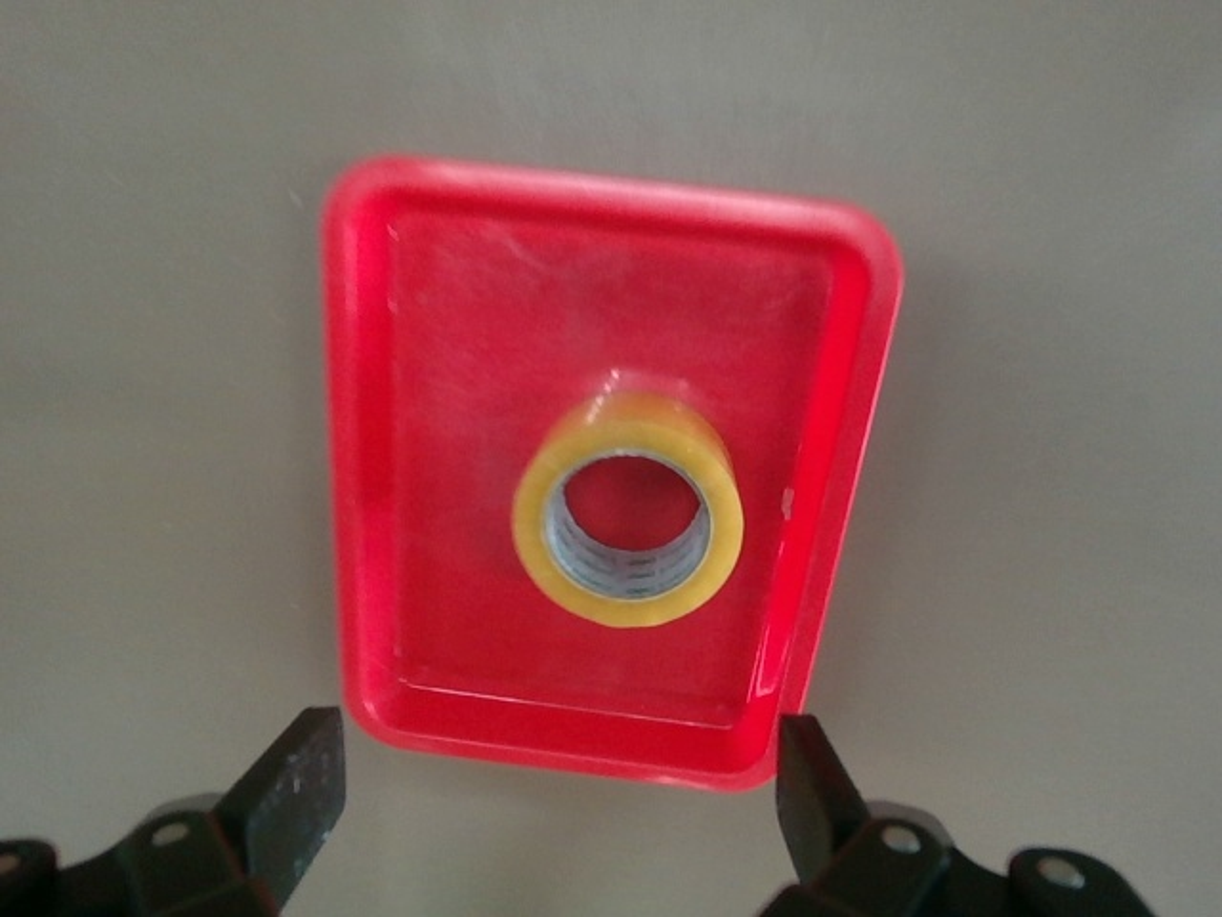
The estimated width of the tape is 0.11 m.
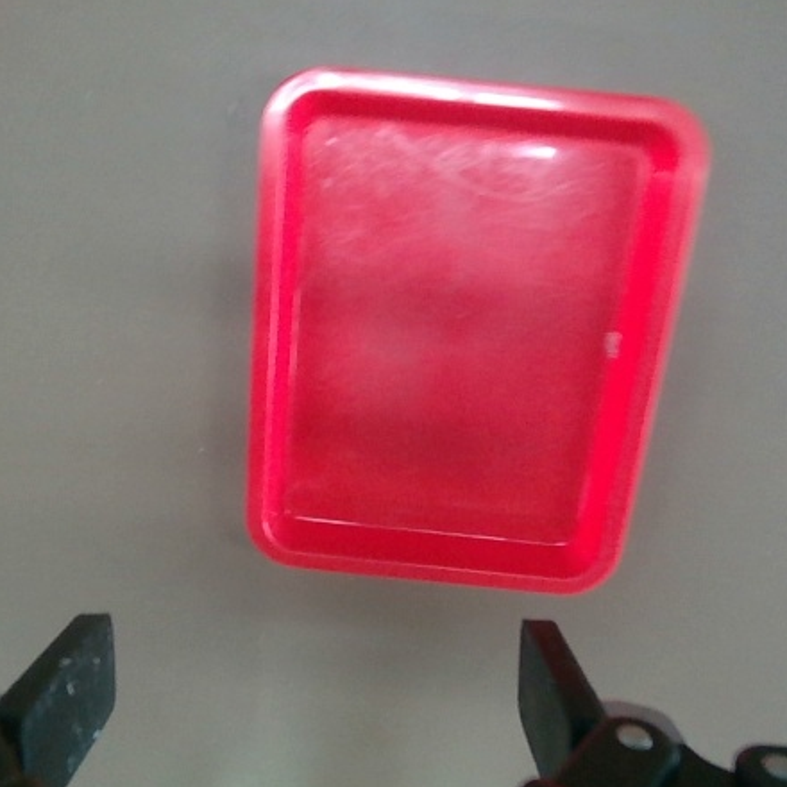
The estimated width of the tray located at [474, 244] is 0.27 m.
